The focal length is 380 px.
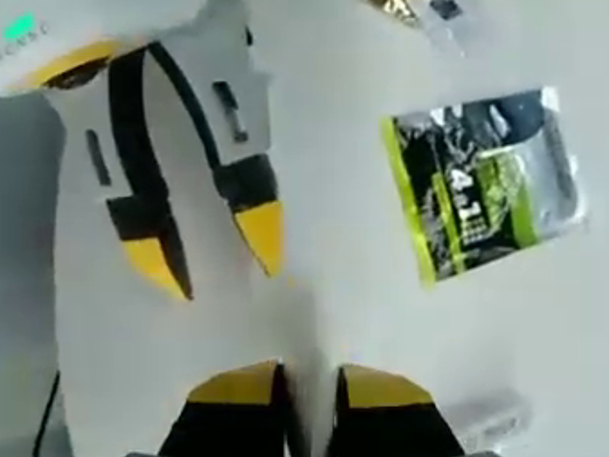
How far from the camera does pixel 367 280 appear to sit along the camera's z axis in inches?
9.88

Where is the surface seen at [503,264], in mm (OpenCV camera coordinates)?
(144, 28, 252)

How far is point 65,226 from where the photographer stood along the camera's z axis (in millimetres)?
253

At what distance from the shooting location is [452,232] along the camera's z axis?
0.826ft

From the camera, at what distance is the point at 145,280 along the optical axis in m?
0.25

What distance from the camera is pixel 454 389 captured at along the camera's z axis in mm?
246

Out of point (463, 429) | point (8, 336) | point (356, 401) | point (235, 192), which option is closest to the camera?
point (356, 401)

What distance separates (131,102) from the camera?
15.0cm

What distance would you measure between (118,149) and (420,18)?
247 mm

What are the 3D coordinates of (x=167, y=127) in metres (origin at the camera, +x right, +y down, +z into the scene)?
(-0.100, -0.072, 0.258)

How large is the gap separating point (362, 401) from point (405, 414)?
0.01 m

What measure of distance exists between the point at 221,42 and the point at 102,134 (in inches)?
2.53

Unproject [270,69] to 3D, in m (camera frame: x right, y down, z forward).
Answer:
(-0.025, -0.115, 0.261)

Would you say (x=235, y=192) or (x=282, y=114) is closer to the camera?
(x=235, y=192)

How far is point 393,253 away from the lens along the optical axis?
0.25 meters

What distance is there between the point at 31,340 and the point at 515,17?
505mm

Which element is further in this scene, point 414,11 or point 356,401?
point 414,11

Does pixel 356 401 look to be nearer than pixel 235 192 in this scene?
Yes

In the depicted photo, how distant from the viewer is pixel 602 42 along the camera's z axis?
0.874 ft

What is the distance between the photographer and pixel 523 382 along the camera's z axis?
246 millimetres

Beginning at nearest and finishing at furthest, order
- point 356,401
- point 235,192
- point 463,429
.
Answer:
point 356,401
point 235,192
point 463,429

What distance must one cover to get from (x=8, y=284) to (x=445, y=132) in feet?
1.22

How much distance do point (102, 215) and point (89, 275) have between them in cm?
4.5
